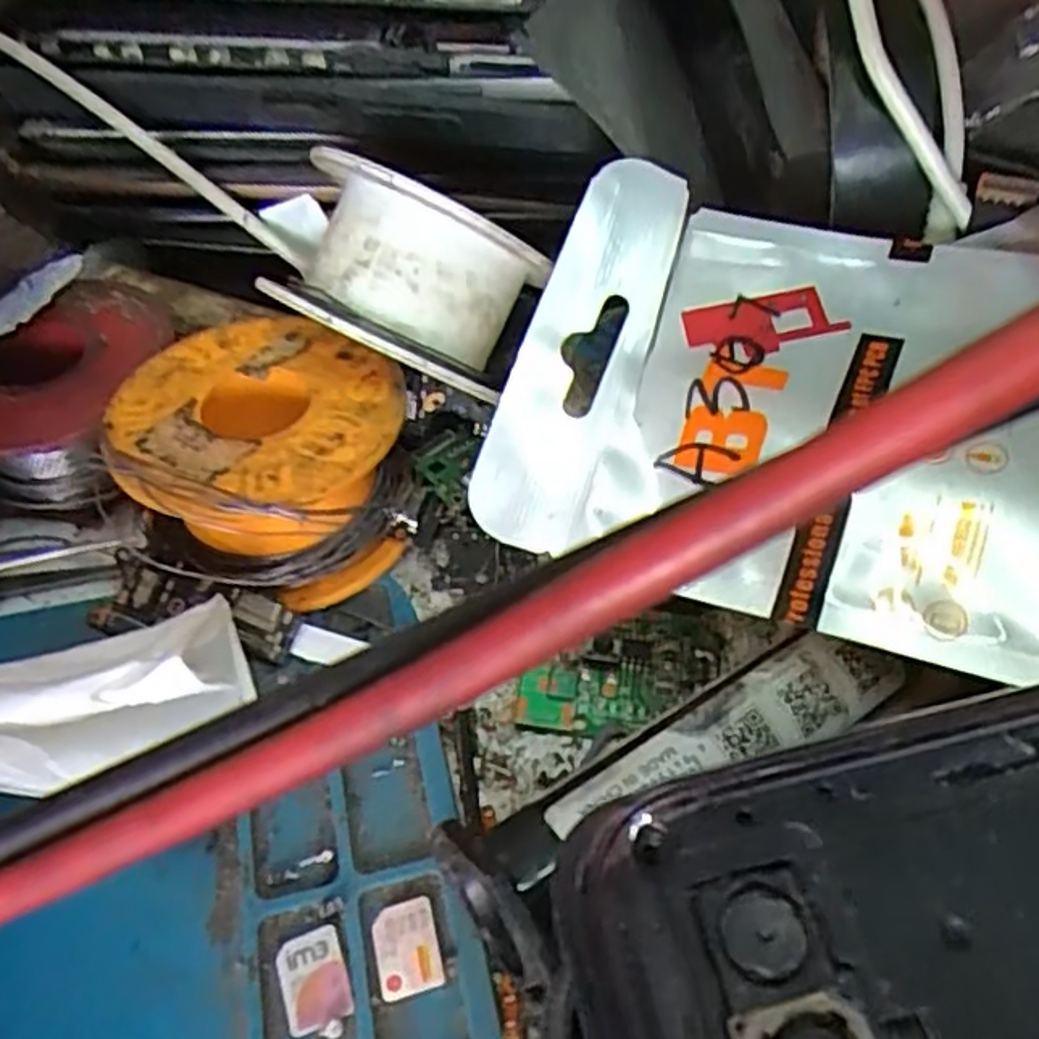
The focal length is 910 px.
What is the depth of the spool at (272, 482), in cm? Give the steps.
Edge pixels: (100, 433), (401, 433)
Real size ≈ 5.7 cm
Size in the image = 401 − 100 = 301 px
Distance = focal length × real size ÷ size in the image = 910 × 5.7 ÷ 301 = 17.2 cm
